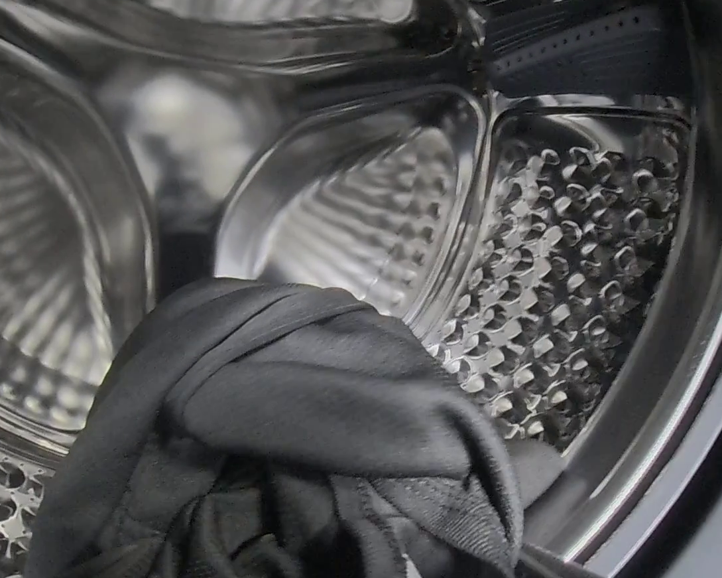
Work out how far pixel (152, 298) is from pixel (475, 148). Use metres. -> About 0.283 metres.
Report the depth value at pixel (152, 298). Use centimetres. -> 18.0 centimetres from the camera.
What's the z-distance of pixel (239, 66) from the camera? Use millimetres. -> Its depth is about 174 millimetres.
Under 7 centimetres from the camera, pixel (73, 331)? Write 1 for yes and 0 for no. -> 0
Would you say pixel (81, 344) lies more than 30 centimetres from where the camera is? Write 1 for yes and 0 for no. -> 0
